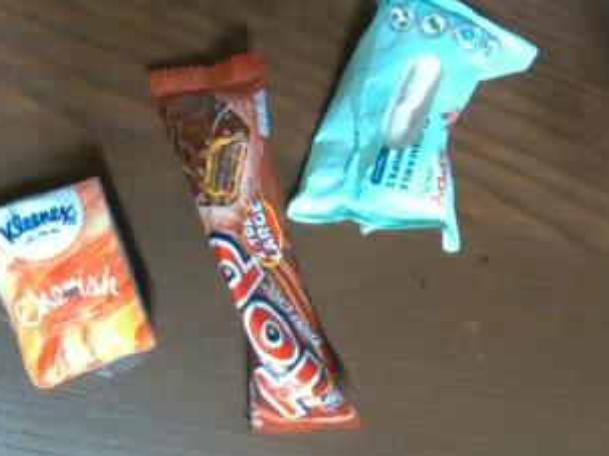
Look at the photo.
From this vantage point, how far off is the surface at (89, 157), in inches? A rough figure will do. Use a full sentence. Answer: The distance from the camera to the surface at (89, 157) is 11 inches.
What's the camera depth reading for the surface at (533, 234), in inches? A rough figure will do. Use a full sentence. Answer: The surface at (533, 234) sits 14 inches from the camera.
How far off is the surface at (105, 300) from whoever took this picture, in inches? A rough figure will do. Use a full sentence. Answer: In this image, the depth of the surface at (105, 300) is roughly 10 inches.
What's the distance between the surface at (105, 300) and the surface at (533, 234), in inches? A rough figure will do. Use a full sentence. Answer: Taking depth into account, the surface at (105, 300) and the surface at (533, 234) are 9 inches apart.
